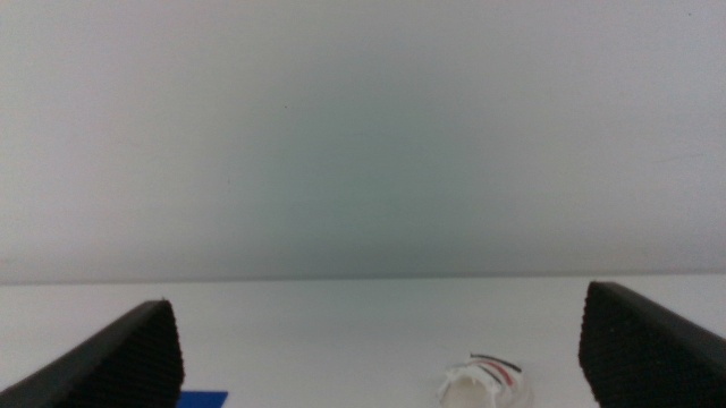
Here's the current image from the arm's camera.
- L/R offset to the shoe from the tips?
A) 8.0 cm right
B) 8.0 cm left
- A
- How far is the shoe from the tool's pointing line, up or down, in the wrist camera image?
A) 18.0 cm down
B) 18.0 cm up
- A
